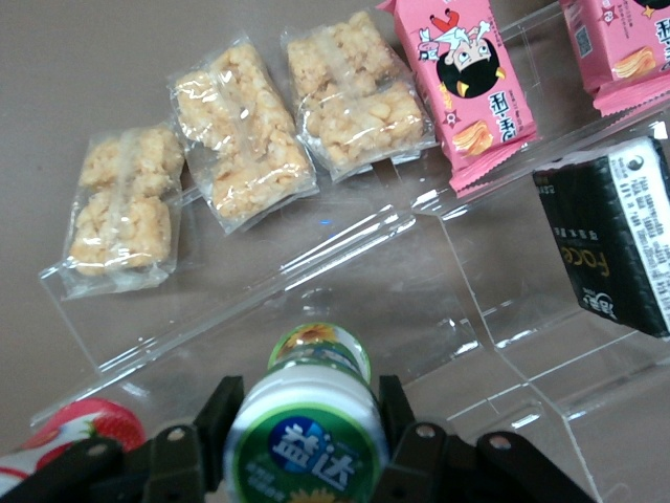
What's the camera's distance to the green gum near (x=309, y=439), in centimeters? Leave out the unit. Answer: 11.9
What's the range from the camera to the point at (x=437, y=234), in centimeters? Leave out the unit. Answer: 28.9
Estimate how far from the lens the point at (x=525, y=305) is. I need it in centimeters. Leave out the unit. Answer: 29.2
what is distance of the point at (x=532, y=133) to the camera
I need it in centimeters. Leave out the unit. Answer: 23.0
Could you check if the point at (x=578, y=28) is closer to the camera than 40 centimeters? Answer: yes
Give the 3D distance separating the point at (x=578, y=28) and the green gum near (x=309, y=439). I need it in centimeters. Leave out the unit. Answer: 26.3
